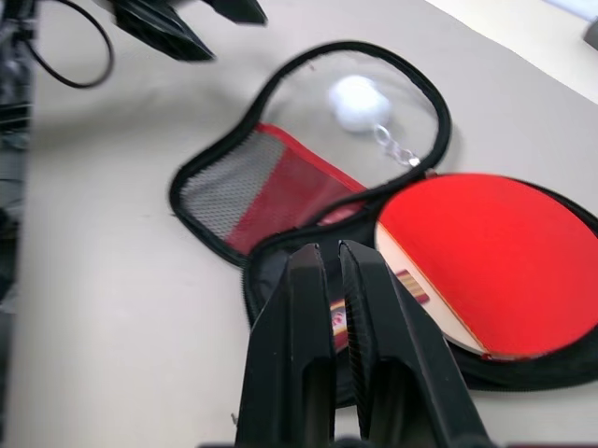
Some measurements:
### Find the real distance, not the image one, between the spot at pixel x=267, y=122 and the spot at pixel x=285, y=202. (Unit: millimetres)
I'd say 102 millimetres.

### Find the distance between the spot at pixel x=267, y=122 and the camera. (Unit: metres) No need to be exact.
Estimated at 0.35 metres.

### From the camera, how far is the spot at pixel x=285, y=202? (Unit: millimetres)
The spot at pixel x=285, y=202 sits about 288 millimetres away.

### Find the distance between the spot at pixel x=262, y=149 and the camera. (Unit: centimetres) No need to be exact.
Approximately 32 centimetres.

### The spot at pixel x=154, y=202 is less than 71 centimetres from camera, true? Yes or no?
Yes

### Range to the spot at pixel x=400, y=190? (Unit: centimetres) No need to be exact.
It's roughly 30 centimetres from the lens.

